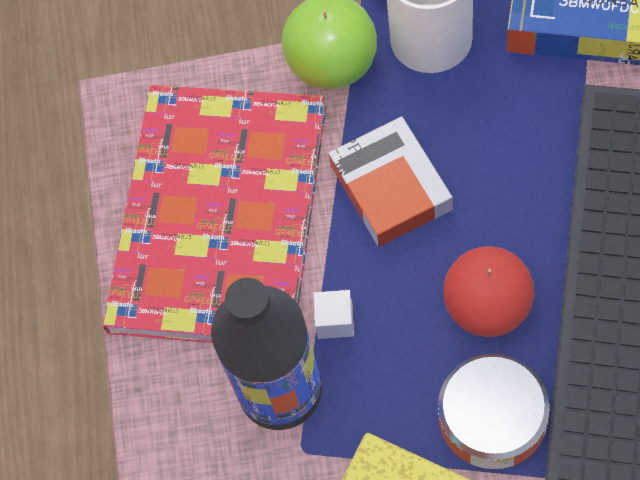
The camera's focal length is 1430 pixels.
Where along the depth axis is the bottle seen at (267, 354), counting from the camera? -> 1.00 metres
Would the box seen at (390, 181) be farther from the viewpoint than the spot at pixel (158, 61)? (Y/N) -> N
The spot at pixel (637, 306): less than 0.7 metres from camera? (Y/N) -> N
